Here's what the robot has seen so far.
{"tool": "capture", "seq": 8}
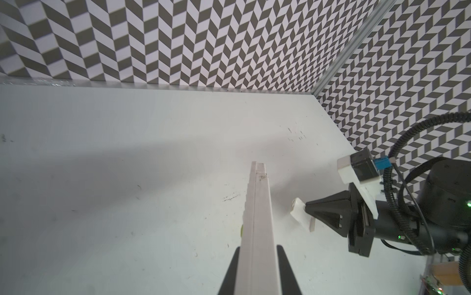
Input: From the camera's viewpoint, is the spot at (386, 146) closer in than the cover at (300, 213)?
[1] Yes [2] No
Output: [2] No
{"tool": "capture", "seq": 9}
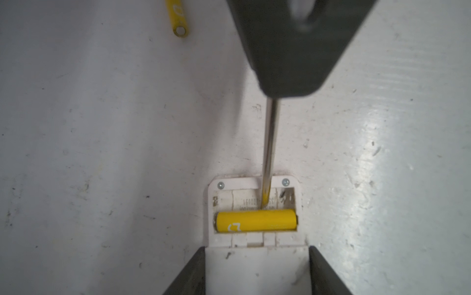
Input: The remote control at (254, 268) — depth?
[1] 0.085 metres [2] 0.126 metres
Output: [1] 0.085 metres
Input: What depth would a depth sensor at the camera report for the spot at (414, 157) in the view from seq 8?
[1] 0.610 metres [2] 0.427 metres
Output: [1] 0.610 metres
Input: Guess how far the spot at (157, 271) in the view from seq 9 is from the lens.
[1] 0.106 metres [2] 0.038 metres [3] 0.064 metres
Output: [1] 0.106 metres
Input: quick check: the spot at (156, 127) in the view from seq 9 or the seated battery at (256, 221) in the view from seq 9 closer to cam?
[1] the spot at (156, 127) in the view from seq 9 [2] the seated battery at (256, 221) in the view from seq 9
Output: [2] the seated battery at (256, 221) in the view from seq 9
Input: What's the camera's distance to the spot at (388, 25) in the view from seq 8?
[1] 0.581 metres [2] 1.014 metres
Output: [1] 0.581 metres
